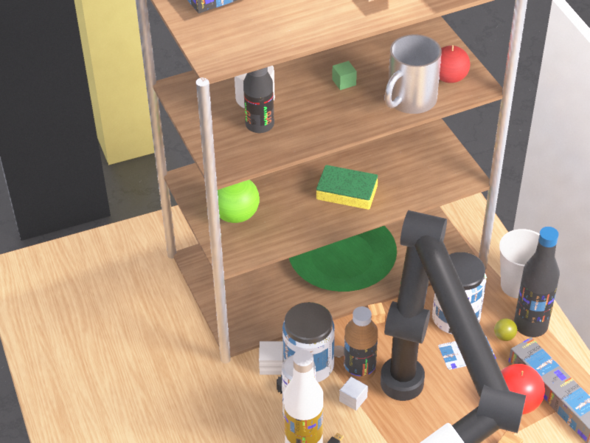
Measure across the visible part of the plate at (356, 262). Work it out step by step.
Real size ≈ 17.8 cm
Endpoints: (305, 280), (396, 249)
Size in pixels = √((396 − 305)² + (280 − 249)²) = 96 px
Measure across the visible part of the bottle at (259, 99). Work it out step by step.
Real size ≈ 4.3 cm
Endpoints: (244, 100), (273, 99)
Size in pixels = √((273 − 244)² + (100 − 99)²) = 29 px
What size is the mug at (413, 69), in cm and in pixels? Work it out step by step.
Real size ≈ 12.1 cm
Endpoints: (409, 113), (417, 34)
Size in pixels = √((417 − 409)² + (113 − 34)²) = 79 px
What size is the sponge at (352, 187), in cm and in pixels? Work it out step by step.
Real size ≈ 9.5 cm
Endpoints: (319, 181), (375, 192)
Size in pixels = √((375 − 319)² + (192 − 181)²) = 57 px
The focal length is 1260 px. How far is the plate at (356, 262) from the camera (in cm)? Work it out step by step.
Distance from the camera = focal length × real size ÷ size in pixels = 1260 × 17.8 ÷ 96 = 233.6 cm
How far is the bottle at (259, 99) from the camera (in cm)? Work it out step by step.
Distance from the camera = focal length × real size ÷ size in pixels = 1260 × 4.3 ÷ 29 = 186.8 cm
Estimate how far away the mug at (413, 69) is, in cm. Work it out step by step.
Distance from the camera = focal length × real size ÷ size in pixels = 1260 × 12.1 ÷ 79 = 193.0 cm
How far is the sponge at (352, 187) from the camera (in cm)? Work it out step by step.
Distance from the camera = focal length × real size ÷ size in pixels = 1260 × 9.5 ÷ 57 = 210.0 cm
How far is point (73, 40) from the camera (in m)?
2.974
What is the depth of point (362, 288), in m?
2.216
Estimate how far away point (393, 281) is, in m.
2.251
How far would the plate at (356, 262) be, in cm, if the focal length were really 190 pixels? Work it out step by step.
Distance from the camera = focal length × real size ÷ size in pixels = 190 × 17.8 ÷ 96 = 35.2 cm
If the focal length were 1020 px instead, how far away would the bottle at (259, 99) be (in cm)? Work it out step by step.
Distance from the camera = focal length × real size ÷ size in pixels = 1020 × 4.3 ÷ 29 = 151.2 cm
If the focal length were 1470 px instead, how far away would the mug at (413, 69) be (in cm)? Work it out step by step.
Distance from the camera = focal length × real size ÷ size in pixels = 1470 × 12.1 ÷ 79 = 225.2 cm
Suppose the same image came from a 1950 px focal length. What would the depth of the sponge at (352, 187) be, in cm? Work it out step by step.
Distance from the camera = focal length × real size ÷ size in pixels = 1950 × 9.5 ÷ 57 = 325.0 cm
